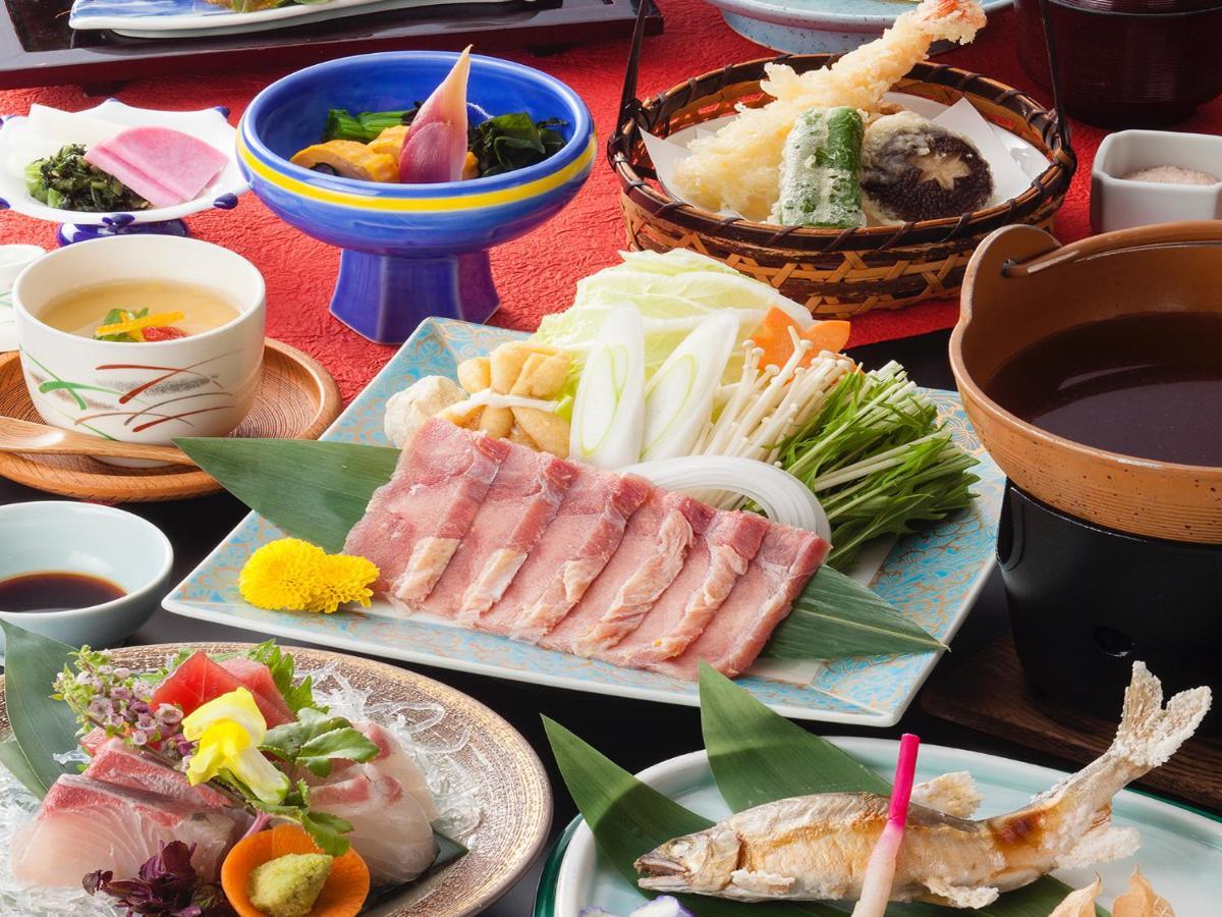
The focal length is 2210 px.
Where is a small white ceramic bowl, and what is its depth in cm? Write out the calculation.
Pixel: (149, 367)
Edges: (17, 335), (262, 353)
Size in the image = √((262 − 17)² + (353 − 335)²) = 246 px
Actual size ≈ 8.6 cm
Depth = focal length × actual size ÷ size in the image = 2210 × 8.6 ÷ 246 = 77.3 cm
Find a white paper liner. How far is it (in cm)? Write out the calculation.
Pixel: (957, 118)
Edges: (646, 148), (1034, 148)
Size in the image = 1034 − 646 = 388 px
Actual size ≈ 17.0 cm
Depth = focal length × actual size ÷ size in the image = 2210 × 17.0 ÷ 388 = 96.8 cm
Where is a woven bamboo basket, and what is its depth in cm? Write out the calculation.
Pixel: (831, 252)
Edges: (622, 190), (1062, 201)
Size in the image = √((1062 − 622)² + (201 − 190)²) = 440 px
Actual size ≈ 17.6 cm
Depth = focal length × actual size ÷ size in the image = 2210 × 17.6 ÷ 440 = 88.4 cm
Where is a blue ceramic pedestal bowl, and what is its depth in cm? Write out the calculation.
Pixel: (409, 220)
Edges: (245, 176), (573, 194)
Size in the image = √((573 − 245)² + (194 − 176)²) = 328 px
Actual size ≈ 13.1 cm
Depth = focal length × actual size ÷ size in the image = 2210 × 13.1 ÷ 328 = 88.3 cm
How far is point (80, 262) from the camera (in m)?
0.806
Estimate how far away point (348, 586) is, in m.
0.704
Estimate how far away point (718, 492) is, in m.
0.752
